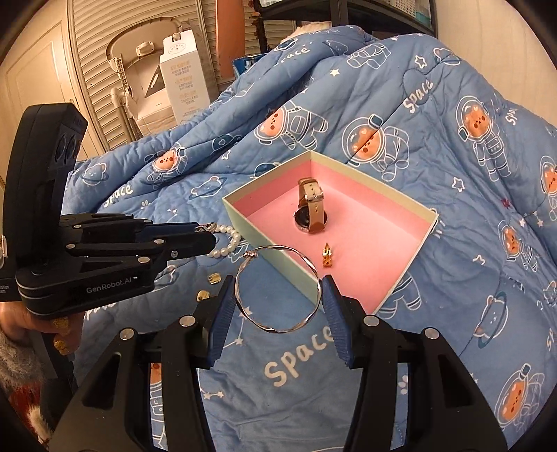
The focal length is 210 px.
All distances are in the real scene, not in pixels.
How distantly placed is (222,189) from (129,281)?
10.47 inches

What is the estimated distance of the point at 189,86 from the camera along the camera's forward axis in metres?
0.471

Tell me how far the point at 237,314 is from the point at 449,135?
38.0 cm

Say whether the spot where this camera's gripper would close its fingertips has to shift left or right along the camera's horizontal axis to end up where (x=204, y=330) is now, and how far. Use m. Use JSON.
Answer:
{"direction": "left", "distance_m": 0.030}

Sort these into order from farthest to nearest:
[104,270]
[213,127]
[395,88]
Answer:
1. [213,127]
2. [395,88]
3. [104,270]

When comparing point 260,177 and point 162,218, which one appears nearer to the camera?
point 260,177

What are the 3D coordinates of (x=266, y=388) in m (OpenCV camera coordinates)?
(-0.010, 0.139, 0.141)

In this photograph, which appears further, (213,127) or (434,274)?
(213,127)

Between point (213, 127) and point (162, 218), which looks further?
point (213, 127)

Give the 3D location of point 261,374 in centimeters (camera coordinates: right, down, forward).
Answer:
(-1.4, 13.0, 15.0)

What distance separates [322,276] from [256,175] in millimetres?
216

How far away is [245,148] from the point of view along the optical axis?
0.335 metres

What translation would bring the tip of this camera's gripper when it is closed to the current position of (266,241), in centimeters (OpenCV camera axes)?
(-1.2, -2.1, 7.0)

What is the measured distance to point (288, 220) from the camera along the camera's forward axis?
10.80 inches

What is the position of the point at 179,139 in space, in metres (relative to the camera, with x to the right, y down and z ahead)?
(-0.189, -0.163, 0.356)

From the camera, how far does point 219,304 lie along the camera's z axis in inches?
3.55

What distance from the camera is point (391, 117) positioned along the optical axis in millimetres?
248

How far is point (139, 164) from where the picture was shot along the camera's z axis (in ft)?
1.079

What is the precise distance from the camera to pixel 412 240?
0.225 meters

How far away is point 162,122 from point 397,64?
3.863ft

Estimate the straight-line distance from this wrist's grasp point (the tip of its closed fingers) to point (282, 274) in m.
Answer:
0.090

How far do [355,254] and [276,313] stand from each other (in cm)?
10.8

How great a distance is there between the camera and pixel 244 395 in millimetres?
136

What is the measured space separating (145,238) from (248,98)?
11.07 inches

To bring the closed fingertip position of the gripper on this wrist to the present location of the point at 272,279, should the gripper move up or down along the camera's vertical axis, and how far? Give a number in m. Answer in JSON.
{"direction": "down", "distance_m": 0.021}

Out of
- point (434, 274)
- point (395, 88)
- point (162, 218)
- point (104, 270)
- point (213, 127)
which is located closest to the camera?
point (104, 270)

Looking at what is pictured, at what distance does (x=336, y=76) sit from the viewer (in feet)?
0.785
